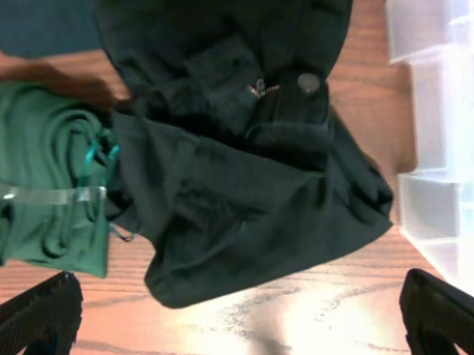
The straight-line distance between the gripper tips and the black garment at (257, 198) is 6.4 inches.
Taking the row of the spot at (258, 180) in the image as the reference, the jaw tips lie below it.
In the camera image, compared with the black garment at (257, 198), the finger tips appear lower.
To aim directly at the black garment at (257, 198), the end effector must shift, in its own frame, down.
